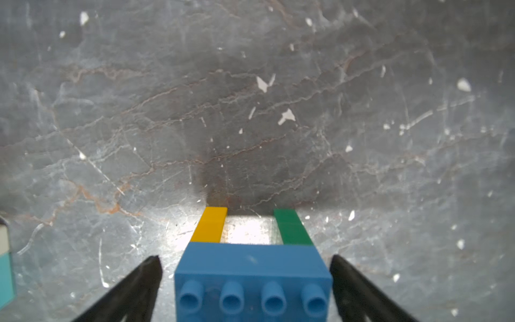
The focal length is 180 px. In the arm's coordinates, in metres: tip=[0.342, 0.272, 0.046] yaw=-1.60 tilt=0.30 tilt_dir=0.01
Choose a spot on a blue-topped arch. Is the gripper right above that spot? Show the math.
Blue-topped arch: pixel (251, 267)
Where the gripper would land: (249, 264)
Gap right in the picture ≈ 0.002 m
Gap up in the picture ≈ 0.013 m
Picture right, in the arm's axes = (cos(yaw), sin(yaw)) = (cos(-1.60), sin(-1.60)) = (-0.029, -1.000)
Picture up, in the arm's axes = (-sin(yaw), cos(yaw)) = (1.000, -0.029)
Move = gap right * picture right + gap up * picture up = 0.002 * (-0.029, -1.000) + 0.013 * (1.000, -0.029) = (0.013, -0.002) m
Target = tip + move = (0.342, 0.272) + (0.013, -0.002) = (0.355, 0.270) m
Length of the move = sqrt(0.013^2 + (-0.002)^2) = 0.013 m
Lined up (within 0.02 m)? 0.013 < 0.02, so yes
